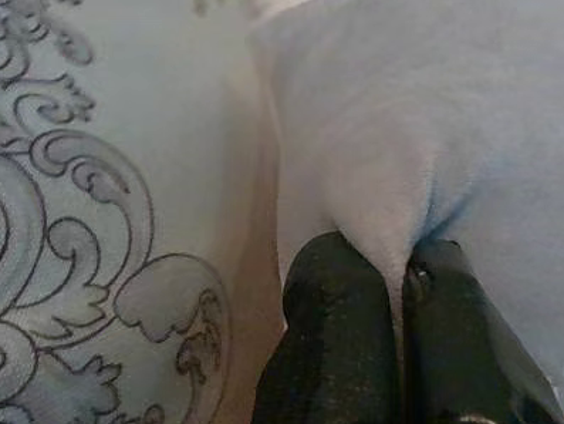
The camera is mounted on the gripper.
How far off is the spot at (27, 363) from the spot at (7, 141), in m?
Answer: 0.076 m
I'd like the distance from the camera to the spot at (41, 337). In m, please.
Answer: I'd say 0.169 m.
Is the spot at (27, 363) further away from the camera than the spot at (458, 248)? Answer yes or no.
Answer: yes
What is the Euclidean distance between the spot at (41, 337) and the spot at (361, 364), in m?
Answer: 0.132 m or so.
